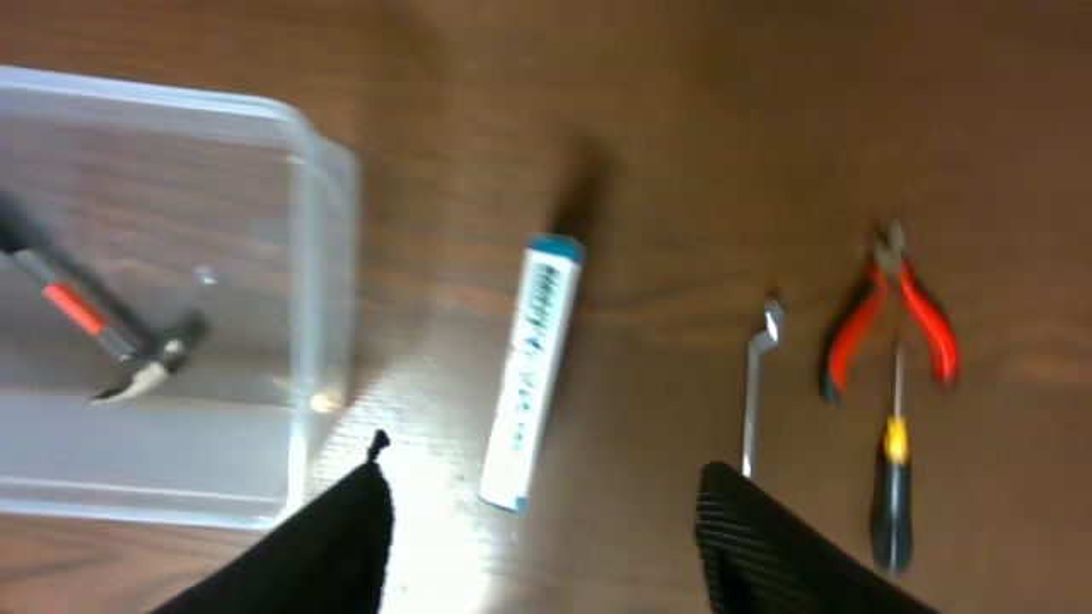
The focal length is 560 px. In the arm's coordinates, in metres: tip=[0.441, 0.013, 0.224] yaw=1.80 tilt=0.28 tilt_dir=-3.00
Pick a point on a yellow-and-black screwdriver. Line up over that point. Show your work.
Yellow-and-black screwdriver: pixel (893, 529)
Going straight down, the gripper lands at: (533, 330)
Offset right in the image ≈ 0.222 m
Offset up in the image ≈ -0.135 m
Image right, in the arm's axes = (cos(yaw), sin(yaw)) = (cos(1.80), sin(1.80)) = (-0.227, 0.974)
Image up, in the arm's axes = (-sin(yaw), cos(yaw)) = (-0.974, -0.227)
Move = offset right · image right + offset up · image up = 0.222 · (-0.227, 0.974) + (-0.135) · (-0.974, -0.227) = (0.081, 0.247) m
Goal = tip + move = (0.441, 0.013) + (0.081, 0.247) = (0.522, 0.260) m
Distance to move = √(0.081² + 0.247²) = 0.260 m
Lined up before moving (within 0.02 m)? 0.260 ≥ 0.02, so no
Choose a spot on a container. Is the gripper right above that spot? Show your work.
Container: pixel (183, 186)
Going straight down, the gripper lands at: (533, 330)
Offset right in the image ≈ -0.199 m
Offset up in the image ≈ 0.067 m
Image right, in the arm's axes = (cos(yaw), sin(yaw)) = (cos(1.80), sin(1.80)) = (-0.227, 0.974)
Image up, in the arm's axes = (-sin(yaw), cos(yaw)) = (-0.974, -0.227)
Move = offset right · image right + offset up · image up = -0.199 · (-0.227, 0.974) + 0.067 · (-0.974, -0.227) = (-0.020, -0.209) m
Goal = tip + move = (0.441, 0.013) + (-0.020, -0.209) = (0.421, -0.196) m
Distance to move = √((-0.020)² + (-0.209)²) = 0.210 m
Lined up (within 0.02 m)? 0.210 ≥ 0.02, so no
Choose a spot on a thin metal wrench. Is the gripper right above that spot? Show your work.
Thin metal wrench: pixel (763, 341)
Going straight down, the gripper lands at: (533, 330)
Offset right in the image ≈ 0.139 m
Offset up in the image ≈ -0.021 m
Image right, in the arm's axes = (cos(yaw), sin(yaw)) = (cos(1.80), sin(1.80)) = (-0.227, 0.974)
Image up, in the arm's axes = (-sin(yaw), cos(yaw)) = (-0.974, -0.227)
Move = offset right · image right + offset up · image up = 0.139 · (-0.227, 0.974) + (-0.021) · (-0.974, -0.227) = (-0.011, 0.140) m
Goal = tip + move = (0.441, 0.013) + (-0.011, 0.140) = (0.430, 0.153) m
Distance to move = √((-0.011)² + 0.140²) = 0.140 m
Lined up (within 0.02 m)? 0.140 ≥ 0.02, so no
